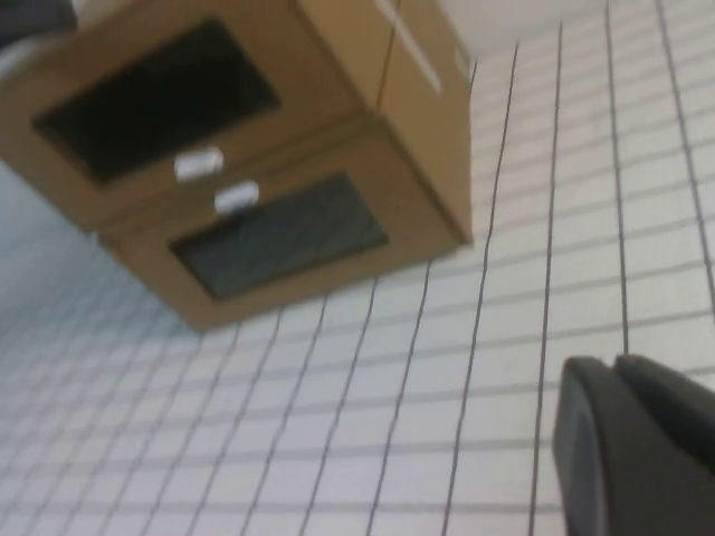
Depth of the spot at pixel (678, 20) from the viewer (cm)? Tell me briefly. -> The camera is 59.2 cm from the spot at pixel (678, 20).
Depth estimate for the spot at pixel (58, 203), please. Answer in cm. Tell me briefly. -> It's 53.4 cm away.
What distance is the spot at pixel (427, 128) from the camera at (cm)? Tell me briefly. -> About 51.8 cm from the camera.
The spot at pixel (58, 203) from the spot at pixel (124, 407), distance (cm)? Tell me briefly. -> 20.2 cm or so.
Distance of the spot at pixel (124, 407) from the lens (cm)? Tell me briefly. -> Somewhere near 62.7 cm.
